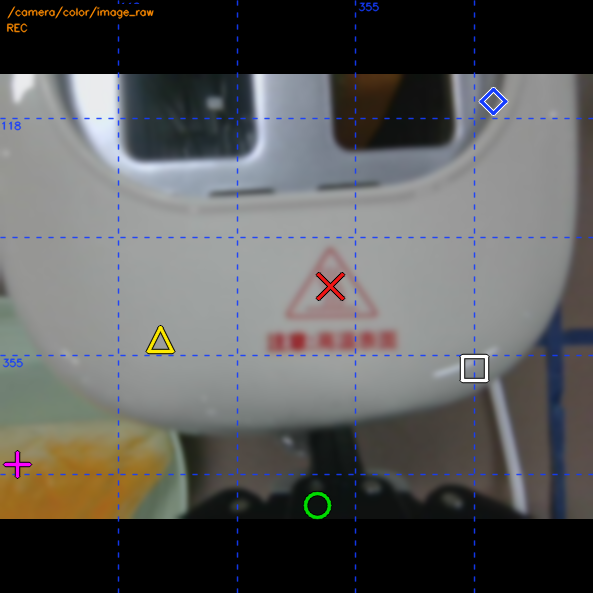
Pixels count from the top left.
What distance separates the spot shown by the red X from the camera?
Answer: 8.4 centimetres
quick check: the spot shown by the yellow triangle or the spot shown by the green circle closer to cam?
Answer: the spot shown by the yellow triangle
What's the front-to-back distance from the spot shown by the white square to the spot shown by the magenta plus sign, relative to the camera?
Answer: 10.1 centimetres
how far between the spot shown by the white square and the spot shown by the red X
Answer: 3.5 centimetres
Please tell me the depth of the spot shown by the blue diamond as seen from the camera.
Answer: 8.8 centimetres
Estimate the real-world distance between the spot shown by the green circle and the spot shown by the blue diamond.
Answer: 10.0 centimetres
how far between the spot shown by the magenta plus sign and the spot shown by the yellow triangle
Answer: 16.1 centimetres
